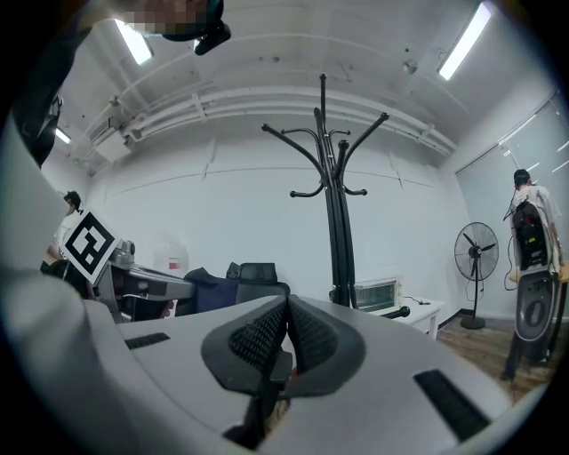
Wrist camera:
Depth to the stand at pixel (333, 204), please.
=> I'd say 0.32 m.
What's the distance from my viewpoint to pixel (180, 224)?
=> Approximately 1.28 m.
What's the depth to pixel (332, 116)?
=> Depth: 1.32 m.
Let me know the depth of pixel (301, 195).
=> Maybe 0.41 m.
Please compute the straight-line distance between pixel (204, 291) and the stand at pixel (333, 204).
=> I get 0.33 m.
